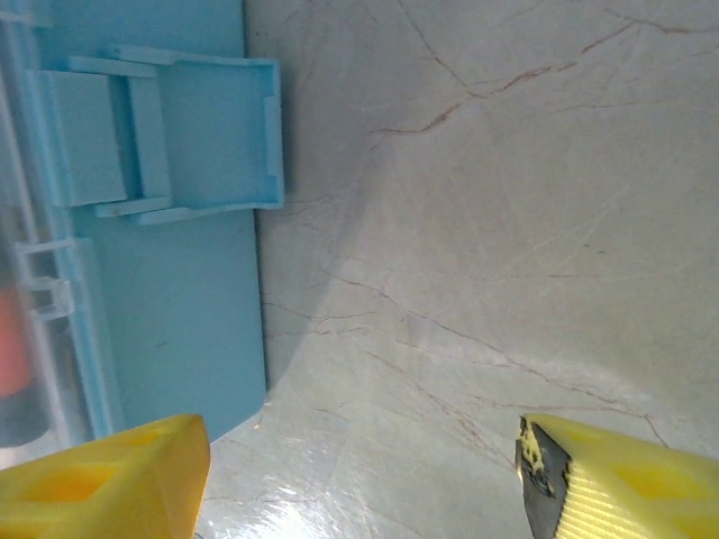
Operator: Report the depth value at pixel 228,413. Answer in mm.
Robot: about 183 millimeters
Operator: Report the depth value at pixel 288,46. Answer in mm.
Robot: about 145 millimeters
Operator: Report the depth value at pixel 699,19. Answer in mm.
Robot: about 81 millimeters
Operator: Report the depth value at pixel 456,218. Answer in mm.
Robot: about 121 millimeters
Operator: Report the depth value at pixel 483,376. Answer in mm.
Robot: about 128 millimeters
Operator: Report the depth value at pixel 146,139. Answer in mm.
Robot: about 123 millimeters
